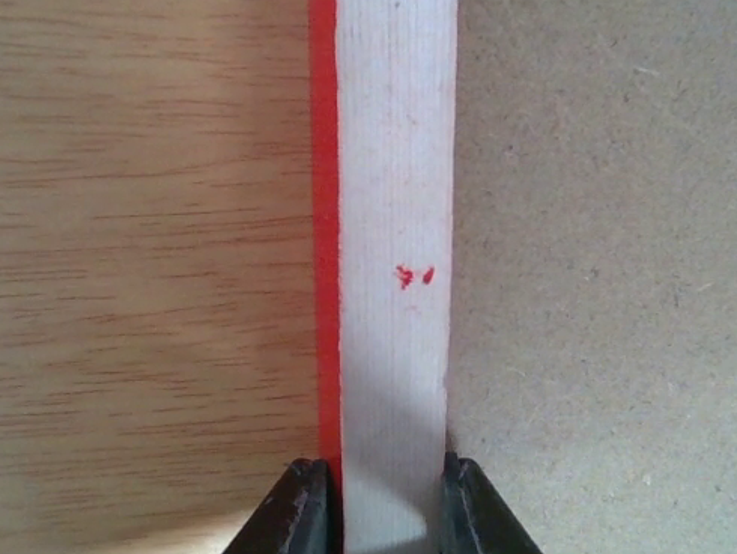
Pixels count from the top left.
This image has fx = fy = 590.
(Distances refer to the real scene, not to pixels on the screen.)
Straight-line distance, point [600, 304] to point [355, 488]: 0.049 m.
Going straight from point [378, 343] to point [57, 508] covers 0.059 m.
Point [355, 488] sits 0.082 m from the camera.
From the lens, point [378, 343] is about 0.078 m away.
